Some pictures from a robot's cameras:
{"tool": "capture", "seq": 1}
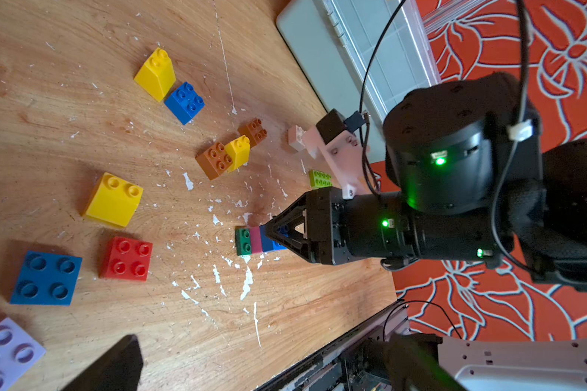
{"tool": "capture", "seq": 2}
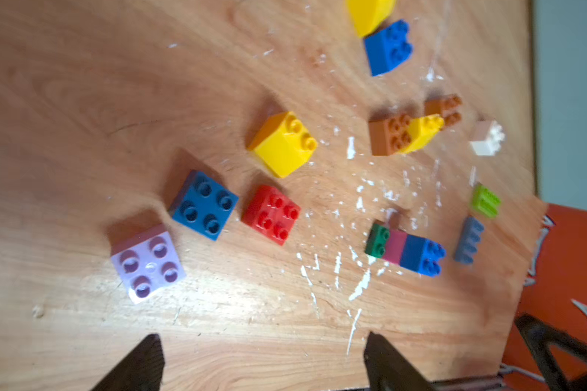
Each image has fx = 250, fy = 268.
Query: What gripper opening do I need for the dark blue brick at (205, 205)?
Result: 1.3in
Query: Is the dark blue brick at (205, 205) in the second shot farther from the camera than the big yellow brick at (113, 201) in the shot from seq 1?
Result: nope
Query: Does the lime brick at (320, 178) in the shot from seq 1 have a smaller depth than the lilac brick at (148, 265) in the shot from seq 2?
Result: nope
